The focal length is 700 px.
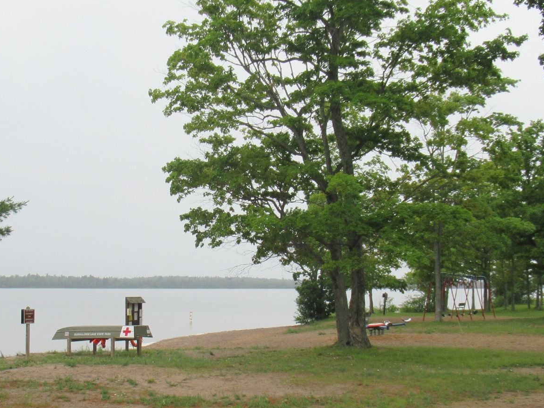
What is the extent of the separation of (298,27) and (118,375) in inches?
418

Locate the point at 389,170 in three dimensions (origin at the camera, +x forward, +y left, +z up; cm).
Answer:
(2375, -388, 111)

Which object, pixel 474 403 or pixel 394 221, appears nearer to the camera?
pixel 474 403

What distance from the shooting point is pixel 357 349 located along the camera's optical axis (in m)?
20.0

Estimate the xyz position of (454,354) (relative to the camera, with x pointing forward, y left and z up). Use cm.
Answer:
(1870, -484, -402)

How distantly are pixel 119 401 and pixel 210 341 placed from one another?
17633 millimetres

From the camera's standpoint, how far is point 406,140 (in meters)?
20.4

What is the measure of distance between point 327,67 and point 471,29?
12.6 ft

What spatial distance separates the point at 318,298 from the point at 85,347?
15446 millimetres

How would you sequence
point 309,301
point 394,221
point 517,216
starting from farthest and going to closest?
point 309,301 > point 517,216 > point 394,221

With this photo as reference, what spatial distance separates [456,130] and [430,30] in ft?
14.2

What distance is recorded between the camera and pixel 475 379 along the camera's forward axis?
1357 centimetres

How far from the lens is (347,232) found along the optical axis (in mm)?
18038

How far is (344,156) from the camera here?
65.3ft

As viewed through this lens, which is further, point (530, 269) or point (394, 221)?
point (530, 269)

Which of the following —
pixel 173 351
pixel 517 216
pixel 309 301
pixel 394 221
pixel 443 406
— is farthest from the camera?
pixel 309 301

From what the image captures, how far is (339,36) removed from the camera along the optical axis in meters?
19.8

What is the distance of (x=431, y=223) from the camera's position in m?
20.7

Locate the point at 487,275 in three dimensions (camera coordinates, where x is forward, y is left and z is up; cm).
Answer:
(4650, -1400, -475)

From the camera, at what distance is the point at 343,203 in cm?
1757

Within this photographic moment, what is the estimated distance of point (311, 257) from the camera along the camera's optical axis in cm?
2074

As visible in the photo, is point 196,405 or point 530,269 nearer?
point 196,405

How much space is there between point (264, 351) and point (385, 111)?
804 centimetres
